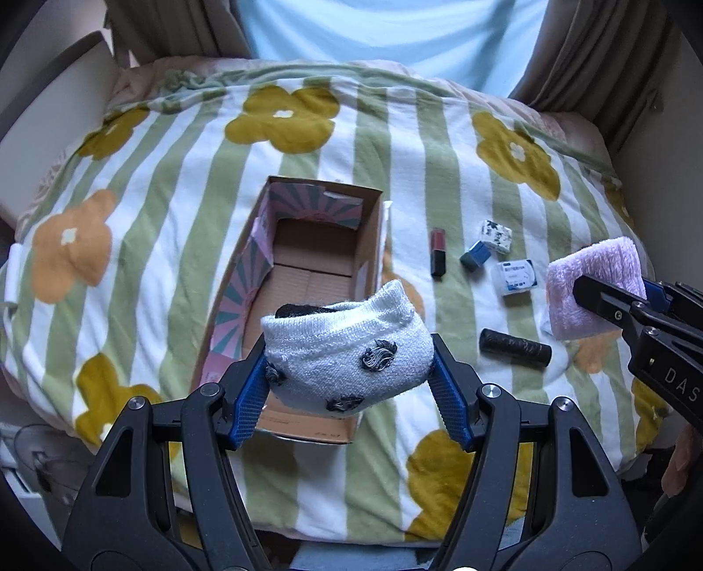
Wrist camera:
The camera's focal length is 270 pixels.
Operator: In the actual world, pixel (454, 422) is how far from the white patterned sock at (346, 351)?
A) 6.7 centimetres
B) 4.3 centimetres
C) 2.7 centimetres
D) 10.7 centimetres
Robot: B
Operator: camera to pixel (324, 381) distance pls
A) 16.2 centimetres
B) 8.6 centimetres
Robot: B
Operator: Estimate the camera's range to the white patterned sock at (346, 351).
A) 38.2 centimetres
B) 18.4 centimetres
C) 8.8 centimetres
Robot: C
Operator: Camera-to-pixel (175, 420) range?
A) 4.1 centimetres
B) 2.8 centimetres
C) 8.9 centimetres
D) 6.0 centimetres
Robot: D
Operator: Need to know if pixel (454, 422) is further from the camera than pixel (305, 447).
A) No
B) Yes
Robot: A
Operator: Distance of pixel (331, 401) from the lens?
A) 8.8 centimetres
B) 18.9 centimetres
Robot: A
